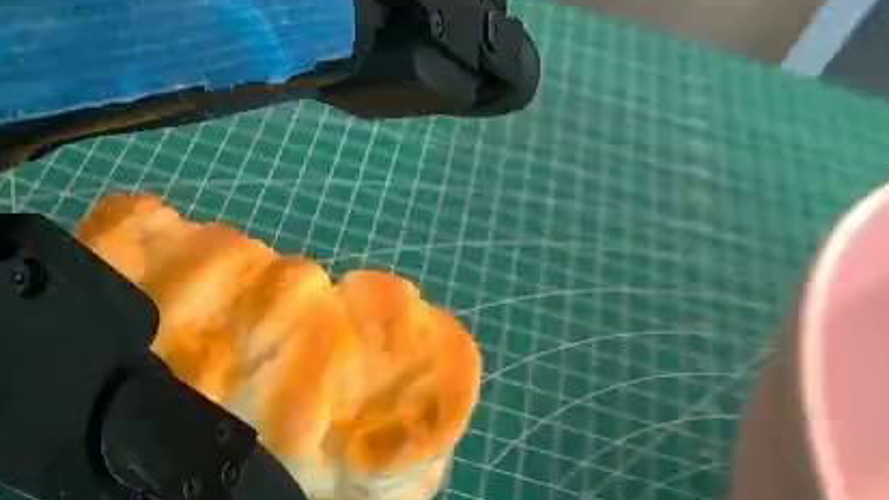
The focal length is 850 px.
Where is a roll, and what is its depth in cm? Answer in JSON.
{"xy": [306, 354], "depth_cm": 19.7}
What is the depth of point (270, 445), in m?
0.19
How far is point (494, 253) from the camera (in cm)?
27.7
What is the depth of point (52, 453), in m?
0.08
